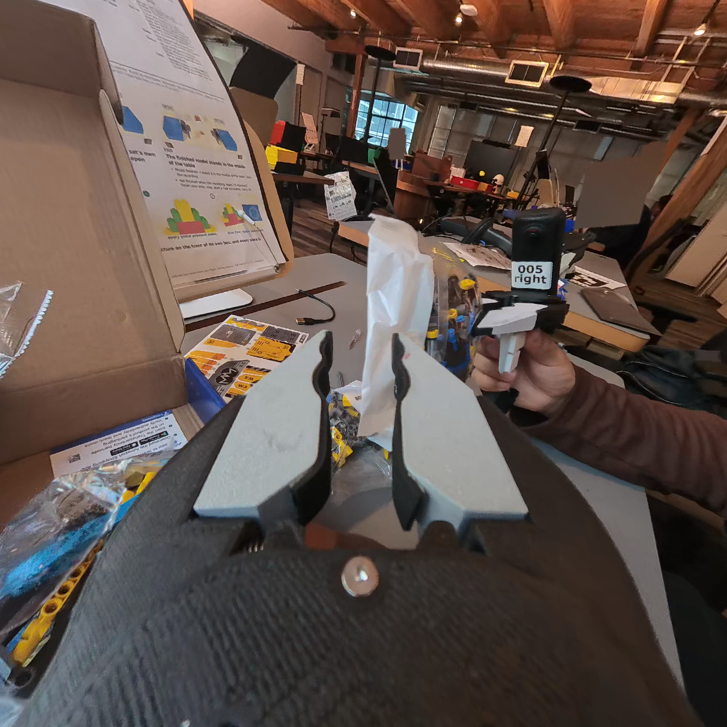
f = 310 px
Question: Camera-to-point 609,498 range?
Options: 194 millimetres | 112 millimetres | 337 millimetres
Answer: 337 millimetres

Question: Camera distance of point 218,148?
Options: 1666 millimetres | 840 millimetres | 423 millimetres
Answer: 423 millimetres

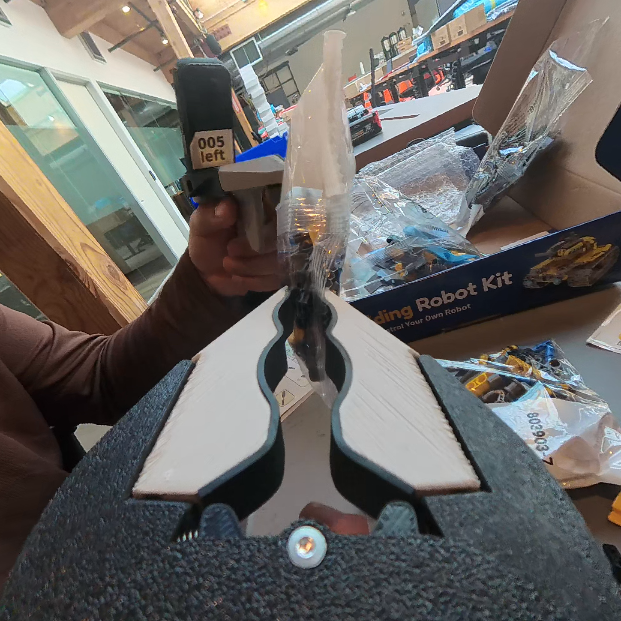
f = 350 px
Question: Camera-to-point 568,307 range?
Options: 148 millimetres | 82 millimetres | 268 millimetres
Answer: 268 millimetres

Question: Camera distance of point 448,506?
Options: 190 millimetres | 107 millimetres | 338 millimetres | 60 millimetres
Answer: 60 millimetres

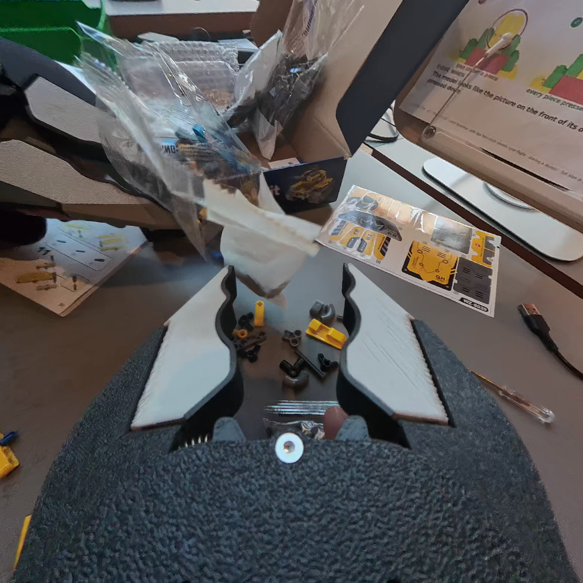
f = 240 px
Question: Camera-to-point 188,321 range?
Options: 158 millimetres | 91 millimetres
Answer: 91 millimetres

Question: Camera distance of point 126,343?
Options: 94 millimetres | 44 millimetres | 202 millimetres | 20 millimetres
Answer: 202 millimetres

